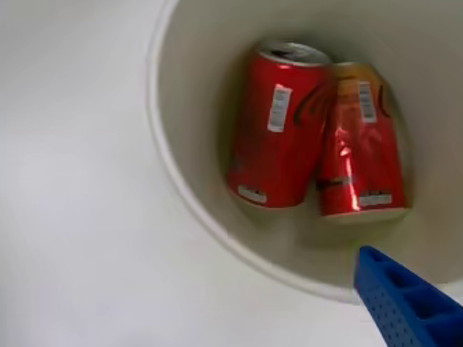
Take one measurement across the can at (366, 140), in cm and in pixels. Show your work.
True size ~ 5.2 cm
Edges: (324, 146), (396, 137)
Size in pixels = sqrt((396 - 324)**2 + (146 - 137)**2) = 73 px
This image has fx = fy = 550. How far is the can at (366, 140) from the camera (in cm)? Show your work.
Depth = focal length * true size / size in pixels = 550 * 5.2 / 73 = 39.2 cm
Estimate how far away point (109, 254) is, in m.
0.50
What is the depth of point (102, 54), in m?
0.56
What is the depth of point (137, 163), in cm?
52.1
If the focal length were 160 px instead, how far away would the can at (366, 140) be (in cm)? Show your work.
Depth = focal length * true size / size in pixels = 160 * 5.2 / 73 = 11.4 cm
